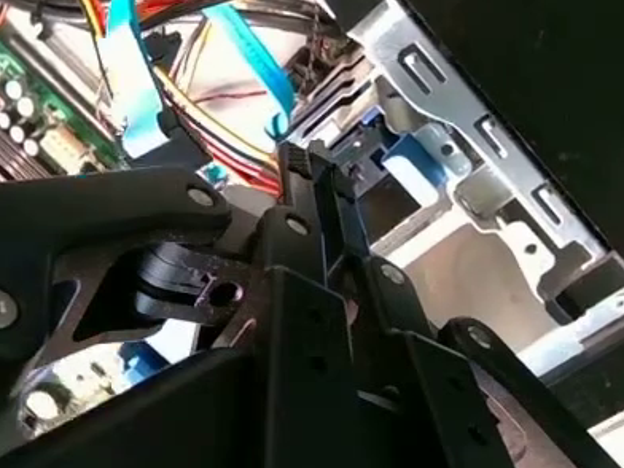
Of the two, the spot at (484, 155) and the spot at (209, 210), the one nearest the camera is the spot at (209, 210).
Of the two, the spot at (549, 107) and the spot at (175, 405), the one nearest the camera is the spot at (175, 405).
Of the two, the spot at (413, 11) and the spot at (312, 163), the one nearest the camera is the spot at (413, 11).
